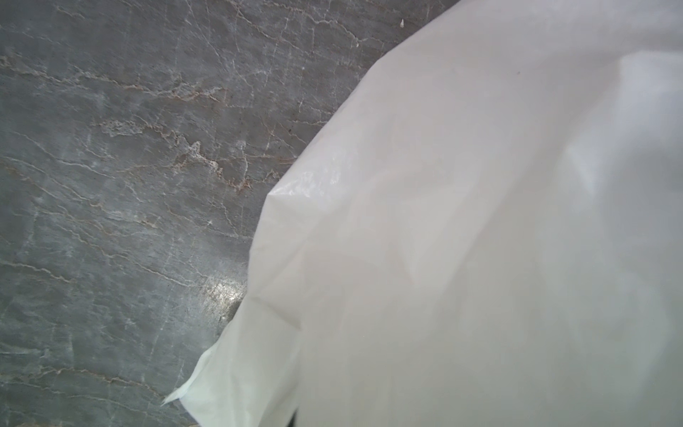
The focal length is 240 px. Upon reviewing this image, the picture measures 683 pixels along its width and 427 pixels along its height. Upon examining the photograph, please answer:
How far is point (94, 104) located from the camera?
0.131 m

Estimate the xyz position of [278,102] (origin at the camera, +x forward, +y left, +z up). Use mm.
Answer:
(144, 37, 58)

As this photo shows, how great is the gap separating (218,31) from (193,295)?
14.4cm

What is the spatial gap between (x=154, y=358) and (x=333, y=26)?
0.697 ft

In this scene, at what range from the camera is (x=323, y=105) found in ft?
0.484

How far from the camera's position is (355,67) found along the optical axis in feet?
0.492

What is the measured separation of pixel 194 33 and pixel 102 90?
0.191ft

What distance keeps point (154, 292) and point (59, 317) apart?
4.9 centimetres

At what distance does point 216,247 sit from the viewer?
141 mm

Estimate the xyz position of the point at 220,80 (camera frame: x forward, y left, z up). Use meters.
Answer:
(0.140, 0.070, 0.068)

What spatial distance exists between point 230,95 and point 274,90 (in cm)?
2.6

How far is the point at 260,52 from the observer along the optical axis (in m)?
0.142

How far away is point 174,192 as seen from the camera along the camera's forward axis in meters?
0.137

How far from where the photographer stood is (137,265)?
13.5 centimetres

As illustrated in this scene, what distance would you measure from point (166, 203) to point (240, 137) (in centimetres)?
5.5

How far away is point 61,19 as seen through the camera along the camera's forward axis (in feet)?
0.423

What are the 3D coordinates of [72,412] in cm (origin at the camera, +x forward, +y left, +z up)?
(13.2, 14.8, -10.7)

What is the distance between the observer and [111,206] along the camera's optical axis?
0.133 metres
